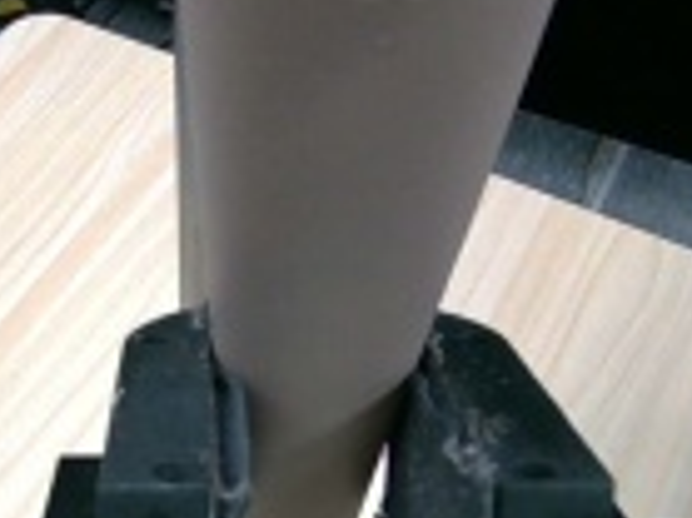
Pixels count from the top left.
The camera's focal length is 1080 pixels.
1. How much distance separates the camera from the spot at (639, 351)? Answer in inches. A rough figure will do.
Along the camera's viewing axis, the spot at (639, 351) is 20 in out.
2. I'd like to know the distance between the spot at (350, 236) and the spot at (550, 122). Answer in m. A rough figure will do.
Measured point to point, the spot at (350, 236) and the spot at (550, 122) are 1.48 m apart.
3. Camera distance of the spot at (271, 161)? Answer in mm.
The spot at (271, 161) appears at a camera distance of 73 mm.
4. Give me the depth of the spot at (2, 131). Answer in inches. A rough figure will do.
From where the picture was taken, the spot at (2, 131) is about 22 in away.
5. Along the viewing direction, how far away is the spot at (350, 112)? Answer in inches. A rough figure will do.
The z-distance from the camera to the spot at (350, 112) is 3 in.
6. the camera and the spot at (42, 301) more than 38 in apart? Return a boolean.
false
